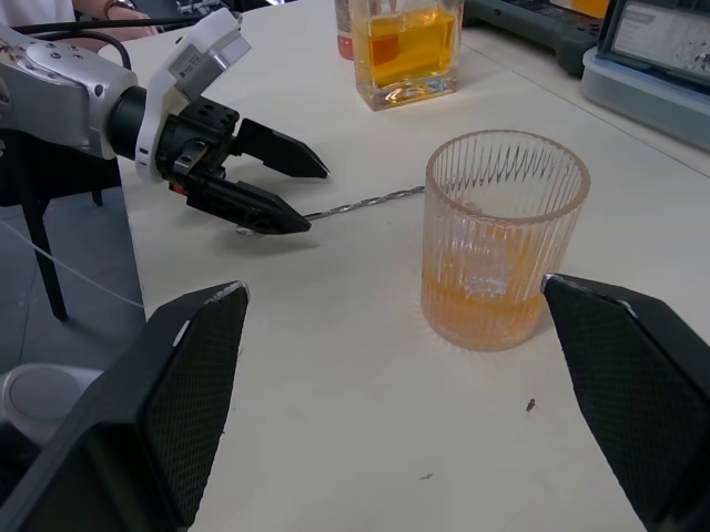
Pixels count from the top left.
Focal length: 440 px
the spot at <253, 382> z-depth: 0.223 m
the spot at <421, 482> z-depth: 0.185 m
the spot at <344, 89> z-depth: 0.445 m
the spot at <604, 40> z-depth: 0.369 m
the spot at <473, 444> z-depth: 0.195 m
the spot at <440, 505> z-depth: 0.178 m
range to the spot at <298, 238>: 0.294 m
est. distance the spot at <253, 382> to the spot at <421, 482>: 0.094 m
